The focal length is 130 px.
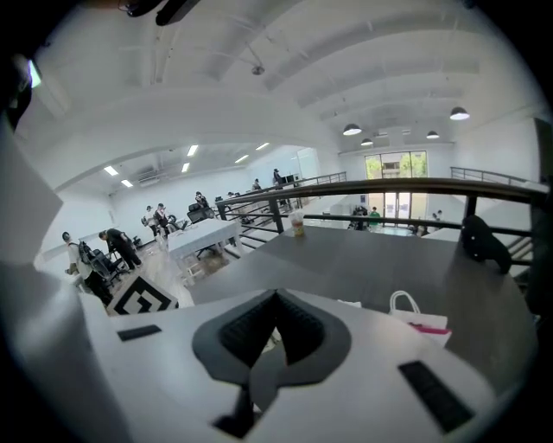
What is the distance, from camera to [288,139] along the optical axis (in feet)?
11.47

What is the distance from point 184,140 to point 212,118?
774mm

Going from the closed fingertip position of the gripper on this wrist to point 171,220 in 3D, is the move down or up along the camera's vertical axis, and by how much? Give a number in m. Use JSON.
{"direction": "up", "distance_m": 0.160}

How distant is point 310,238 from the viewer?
2.440ft

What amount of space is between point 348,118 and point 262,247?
6.24m

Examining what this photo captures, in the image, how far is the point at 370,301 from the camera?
11.58 inches

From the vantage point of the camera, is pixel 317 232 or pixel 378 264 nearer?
pixel 378 264

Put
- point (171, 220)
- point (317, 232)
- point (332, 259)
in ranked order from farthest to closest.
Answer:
point (171, 220) → point (317, 232) → point (332, 259)

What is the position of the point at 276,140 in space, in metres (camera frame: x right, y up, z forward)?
(-0.062, 2.343, 3.243)

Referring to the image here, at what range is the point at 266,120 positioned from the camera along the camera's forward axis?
9.508 ft

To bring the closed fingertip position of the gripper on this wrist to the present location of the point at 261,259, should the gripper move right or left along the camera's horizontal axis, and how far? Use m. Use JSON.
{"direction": "left", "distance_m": 0.078}

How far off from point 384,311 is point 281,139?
4.08 meters

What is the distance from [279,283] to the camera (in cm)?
45.9

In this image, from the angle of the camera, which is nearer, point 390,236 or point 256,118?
point 390,236

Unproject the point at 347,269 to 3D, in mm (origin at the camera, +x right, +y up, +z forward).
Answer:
(259, -163, 442)

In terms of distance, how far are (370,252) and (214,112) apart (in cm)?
329.6

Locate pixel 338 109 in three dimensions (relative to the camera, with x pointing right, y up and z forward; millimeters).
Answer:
(2163, 4192, 3571)

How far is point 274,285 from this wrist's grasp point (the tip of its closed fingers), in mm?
381

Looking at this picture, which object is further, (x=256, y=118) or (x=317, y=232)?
(x=256, y=118)

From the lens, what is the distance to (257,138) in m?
2.81

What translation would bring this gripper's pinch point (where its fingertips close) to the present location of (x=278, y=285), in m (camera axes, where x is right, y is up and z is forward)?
(0.008, -0.163, 0.339)

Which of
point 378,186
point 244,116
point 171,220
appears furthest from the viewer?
point 244,116

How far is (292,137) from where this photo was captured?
11.786 feet

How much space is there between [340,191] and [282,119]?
3837 millimetres

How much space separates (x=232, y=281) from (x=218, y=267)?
1.83 meters

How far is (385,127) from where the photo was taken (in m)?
3.71

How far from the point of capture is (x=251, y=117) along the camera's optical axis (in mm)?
2596
